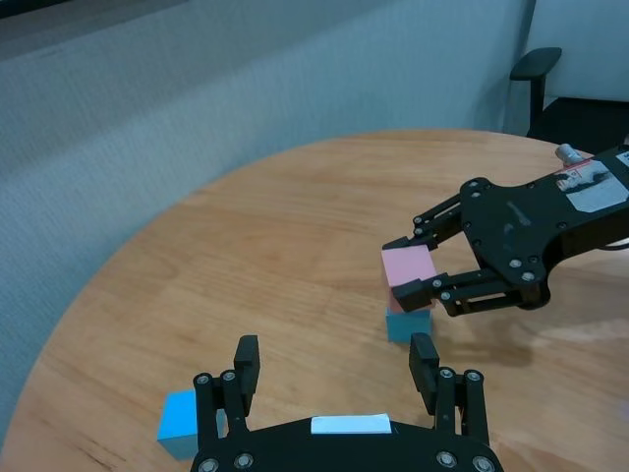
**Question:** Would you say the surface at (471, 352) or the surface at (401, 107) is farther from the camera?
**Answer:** the surface at (401, 107)

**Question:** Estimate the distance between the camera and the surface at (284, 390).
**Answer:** 10.7 in

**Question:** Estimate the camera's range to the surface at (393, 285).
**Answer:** 9.3 in

